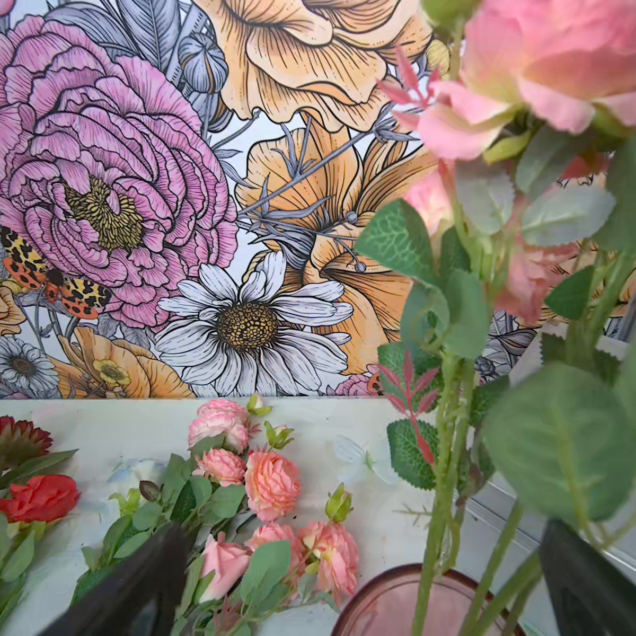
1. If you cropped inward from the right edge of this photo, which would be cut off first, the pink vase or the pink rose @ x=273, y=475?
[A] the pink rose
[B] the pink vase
B
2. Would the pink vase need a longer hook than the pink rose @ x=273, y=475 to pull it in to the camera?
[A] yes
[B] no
B
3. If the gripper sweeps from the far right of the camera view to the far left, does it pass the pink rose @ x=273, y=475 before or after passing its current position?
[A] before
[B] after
B
